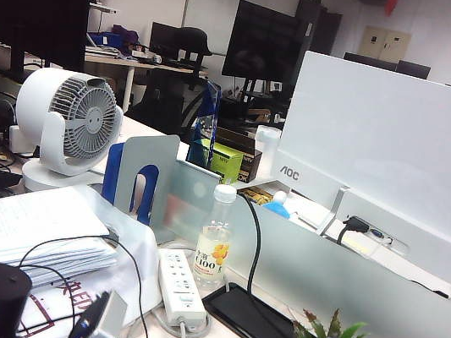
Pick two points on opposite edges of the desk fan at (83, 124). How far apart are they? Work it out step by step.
Actual span ≈ 23.3 cm
Edges: (21, 131), (121, 121)
Span in the image = √((121 - 21)² + (131 - 121)²) = 100 px
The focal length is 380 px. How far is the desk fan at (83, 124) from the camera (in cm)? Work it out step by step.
Distance from the camera = focal length × actual span / span in the image = 380 × 23.3 / 100 = 88.5 cm
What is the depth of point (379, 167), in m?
0.774
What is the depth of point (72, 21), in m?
1.203
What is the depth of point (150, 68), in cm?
408.6
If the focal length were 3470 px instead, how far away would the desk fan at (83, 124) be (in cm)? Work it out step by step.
Distance from the camera = focal length × actual span / span in the image = 3470 × 23.3 / 100 = 808.5 cm
